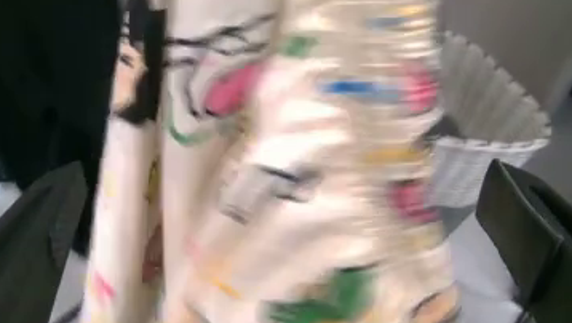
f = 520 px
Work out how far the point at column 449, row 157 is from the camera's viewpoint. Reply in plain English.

The z-distance from the camera to the point at column 449, row 157 is 0.732 metres.

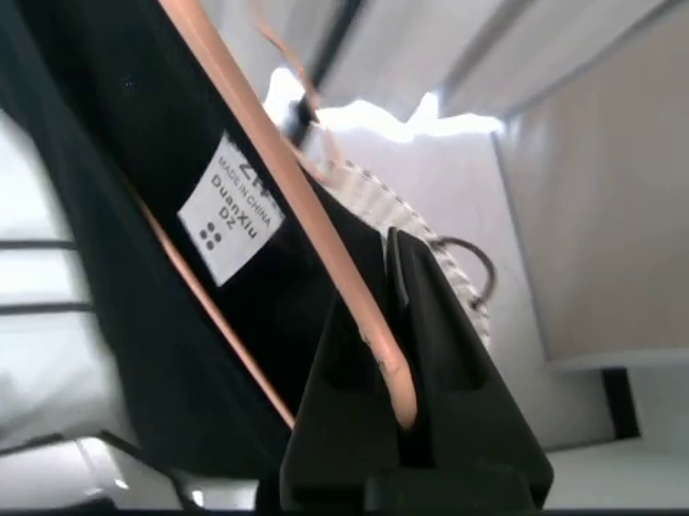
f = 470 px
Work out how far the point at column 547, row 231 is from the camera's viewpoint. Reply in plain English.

The z-distance from the camera to the point at column 547, row 231 is 1.359 metres.

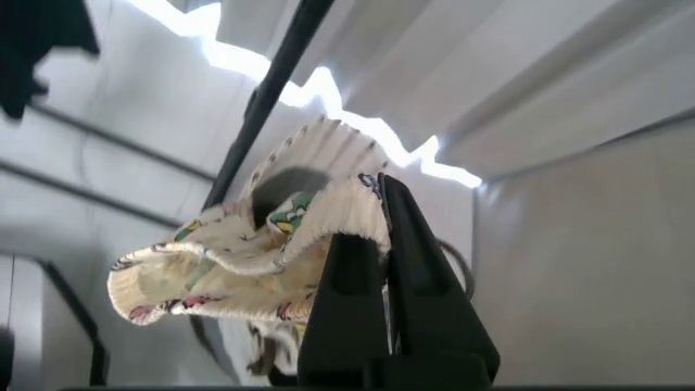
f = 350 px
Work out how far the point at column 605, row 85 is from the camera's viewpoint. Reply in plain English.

The z-distance from the camera to the point at column 605, row 85 is 0.808 metres.

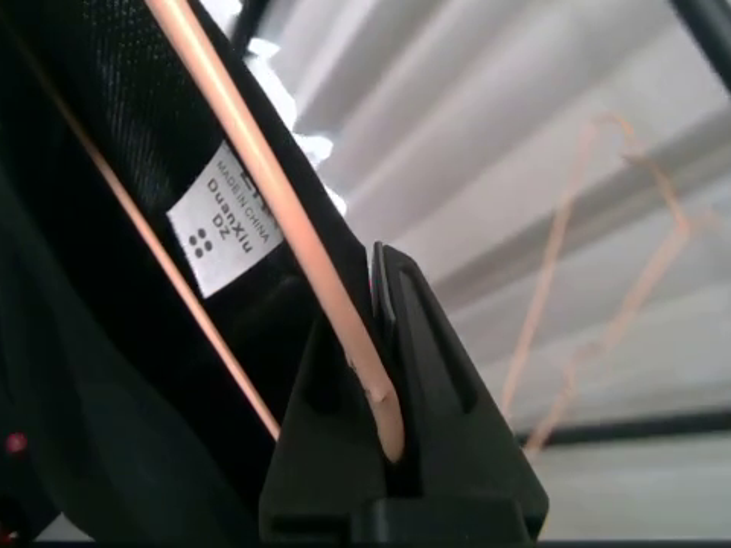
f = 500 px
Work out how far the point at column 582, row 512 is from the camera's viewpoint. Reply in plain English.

The z-distance from the camera to the point at column 582, row 512 is 1.057 metres.

